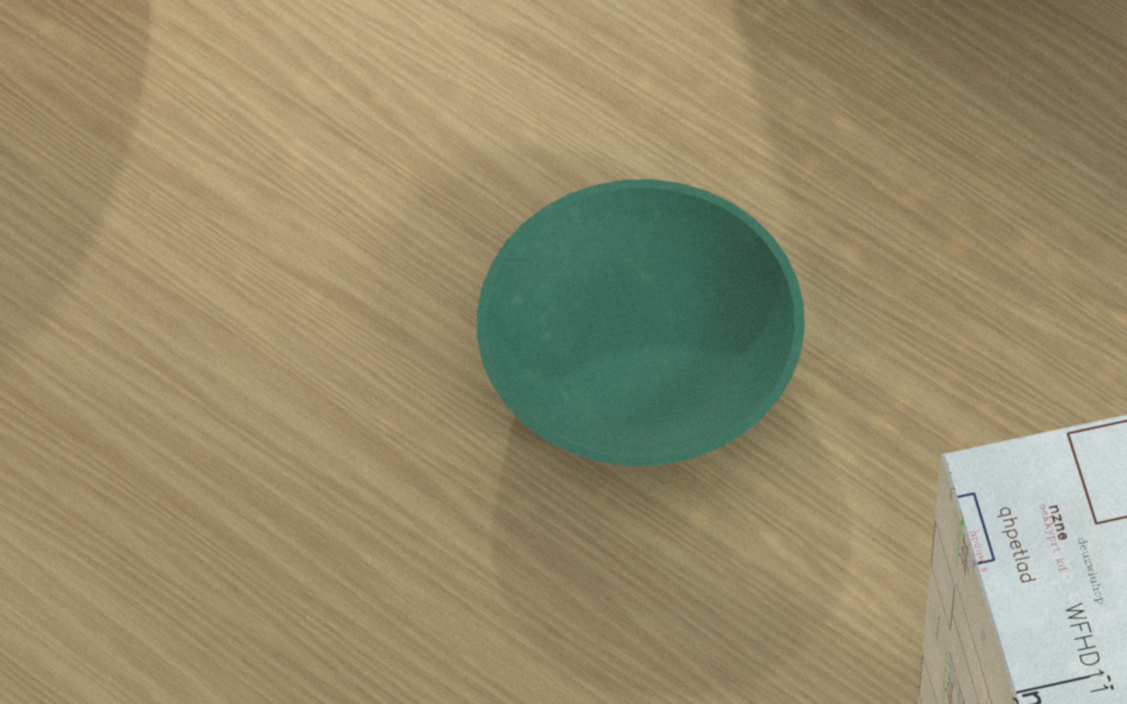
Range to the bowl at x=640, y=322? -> 138 cm.
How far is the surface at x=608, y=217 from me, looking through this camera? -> 139 cm.
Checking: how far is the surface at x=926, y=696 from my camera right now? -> 122 cm.
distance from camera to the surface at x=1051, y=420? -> 137 cm.
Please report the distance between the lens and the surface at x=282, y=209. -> 141 cm.
